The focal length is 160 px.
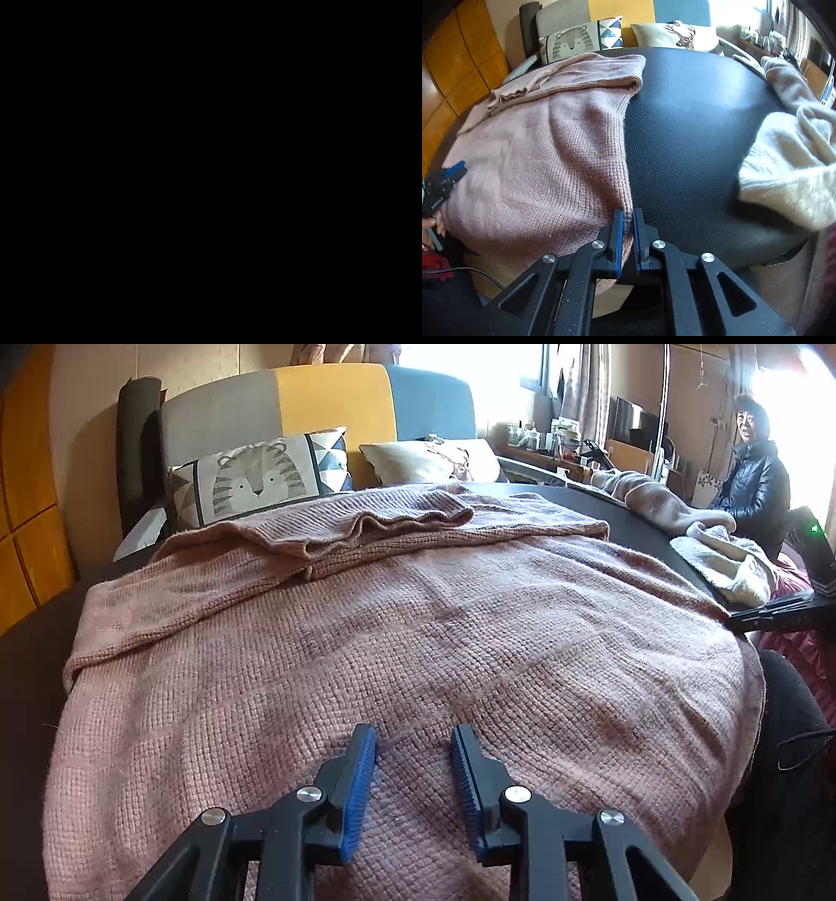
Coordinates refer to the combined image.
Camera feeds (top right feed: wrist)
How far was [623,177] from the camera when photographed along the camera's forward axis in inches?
4.98

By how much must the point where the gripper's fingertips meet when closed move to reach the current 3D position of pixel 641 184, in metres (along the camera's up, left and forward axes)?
(0.024, -0.014, 0.023)

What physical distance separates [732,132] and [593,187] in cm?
18.7

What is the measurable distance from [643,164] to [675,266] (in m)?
0.12

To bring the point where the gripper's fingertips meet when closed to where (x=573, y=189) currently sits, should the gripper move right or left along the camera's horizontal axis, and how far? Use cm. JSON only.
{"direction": "left", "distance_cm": 4.7}

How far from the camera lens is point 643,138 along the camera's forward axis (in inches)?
7.13

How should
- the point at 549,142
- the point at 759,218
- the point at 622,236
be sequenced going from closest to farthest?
the point at 622,236, the point at 759,218, the point at 549,142

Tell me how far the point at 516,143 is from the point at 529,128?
0.094ft

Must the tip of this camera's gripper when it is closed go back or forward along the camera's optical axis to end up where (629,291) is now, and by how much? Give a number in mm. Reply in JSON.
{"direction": "back", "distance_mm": 30}

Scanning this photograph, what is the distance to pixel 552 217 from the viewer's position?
0.389 feet

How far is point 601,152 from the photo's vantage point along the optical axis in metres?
0.14

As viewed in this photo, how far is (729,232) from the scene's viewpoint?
0.12m

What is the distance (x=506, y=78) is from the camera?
0.53 metres

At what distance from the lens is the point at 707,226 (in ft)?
0.40

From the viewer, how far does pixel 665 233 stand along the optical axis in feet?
0.41

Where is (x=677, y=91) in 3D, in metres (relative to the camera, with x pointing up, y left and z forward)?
(0.132, -0.084, 0.228)

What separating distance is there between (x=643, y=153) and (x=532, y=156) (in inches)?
4.98

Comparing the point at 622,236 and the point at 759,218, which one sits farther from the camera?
the point at 759,218

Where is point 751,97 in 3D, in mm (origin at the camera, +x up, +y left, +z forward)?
(146, -249, 213)

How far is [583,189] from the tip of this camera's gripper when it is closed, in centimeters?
4.3

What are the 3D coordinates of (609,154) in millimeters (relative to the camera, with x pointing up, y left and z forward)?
(15, 15, 139)

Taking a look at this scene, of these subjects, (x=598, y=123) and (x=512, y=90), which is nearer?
(x=598, y=123)

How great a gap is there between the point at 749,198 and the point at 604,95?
0.22m

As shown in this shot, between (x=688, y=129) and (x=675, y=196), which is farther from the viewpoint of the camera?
(x=688, y=129)

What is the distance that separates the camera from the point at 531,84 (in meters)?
0.24

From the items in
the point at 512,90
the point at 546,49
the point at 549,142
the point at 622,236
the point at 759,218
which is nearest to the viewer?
the point at 622,236

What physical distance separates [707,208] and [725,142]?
9.2cm
